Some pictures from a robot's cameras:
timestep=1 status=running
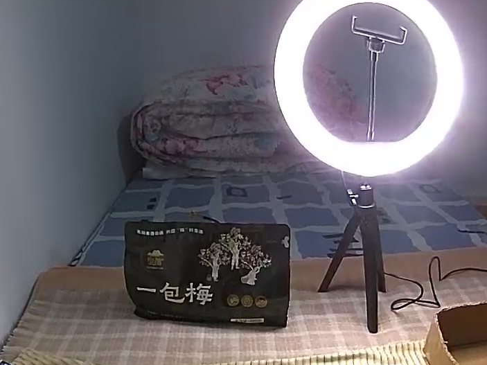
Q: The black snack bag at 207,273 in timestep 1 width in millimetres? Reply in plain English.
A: That'd be about 146mm.
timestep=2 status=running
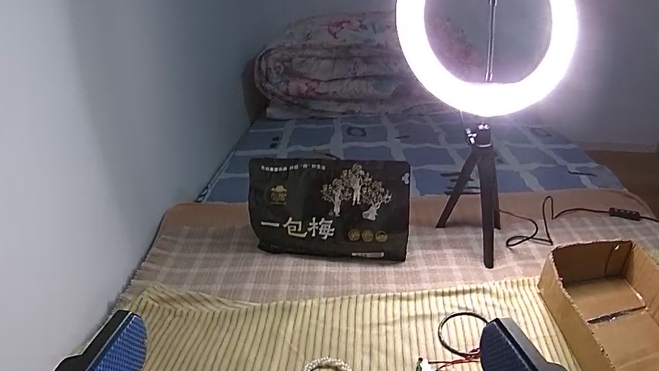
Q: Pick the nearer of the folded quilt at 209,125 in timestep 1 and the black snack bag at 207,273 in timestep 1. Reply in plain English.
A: The black snack bag, I think.
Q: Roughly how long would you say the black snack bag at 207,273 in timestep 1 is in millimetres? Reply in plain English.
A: Roughly 240mm.
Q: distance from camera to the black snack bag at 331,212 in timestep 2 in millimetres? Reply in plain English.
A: Depth: 581mm.
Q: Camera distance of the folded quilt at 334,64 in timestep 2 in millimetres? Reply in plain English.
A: Estimated at 1227mm.
